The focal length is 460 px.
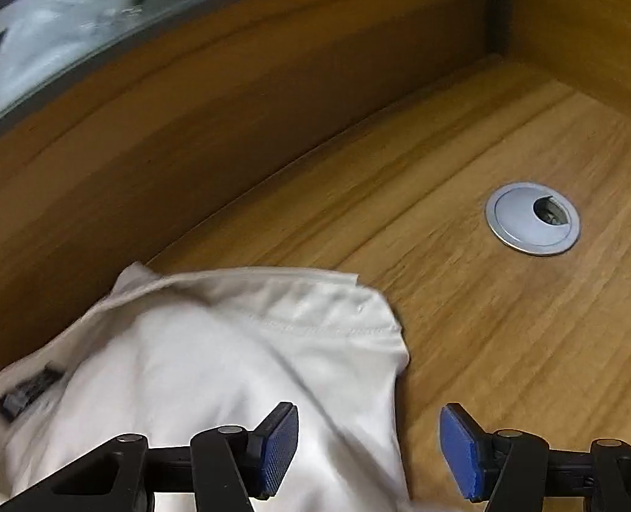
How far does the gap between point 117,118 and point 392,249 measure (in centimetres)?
17.4

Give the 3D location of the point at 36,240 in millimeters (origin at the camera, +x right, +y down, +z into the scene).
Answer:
(-159, -12, 223)

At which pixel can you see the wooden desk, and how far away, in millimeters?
(620, 365), 197 millimeters

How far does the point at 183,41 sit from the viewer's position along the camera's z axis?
218 millimetres

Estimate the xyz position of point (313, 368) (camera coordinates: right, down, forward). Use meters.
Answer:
(-0.002, 0.056, 0.225)

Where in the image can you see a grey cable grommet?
(532, 217)

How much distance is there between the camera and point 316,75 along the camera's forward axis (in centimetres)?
29.1

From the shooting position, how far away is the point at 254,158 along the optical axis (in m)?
0.30

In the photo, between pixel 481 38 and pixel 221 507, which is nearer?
pixel 221 507

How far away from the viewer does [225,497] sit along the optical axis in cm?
7.1

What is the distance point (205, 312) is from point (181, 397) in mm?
52

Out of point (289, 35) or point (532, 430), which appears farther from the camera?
point (289, 35)

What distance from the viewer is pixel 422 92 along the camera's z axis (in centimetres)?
36.5

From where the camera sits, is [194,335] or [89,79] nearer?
[89,79]

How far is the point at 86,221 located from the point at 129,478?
201 millimetres

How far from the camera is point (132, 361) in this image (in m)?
0.24

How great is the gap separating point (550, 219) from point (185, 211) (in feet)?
0.76

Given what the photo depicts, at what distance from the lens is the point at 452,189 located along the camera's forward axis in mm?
292

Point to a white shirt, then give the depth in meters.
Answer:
[194,365], 0.234 meters

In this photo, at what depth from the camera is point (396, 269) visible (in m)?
0.26
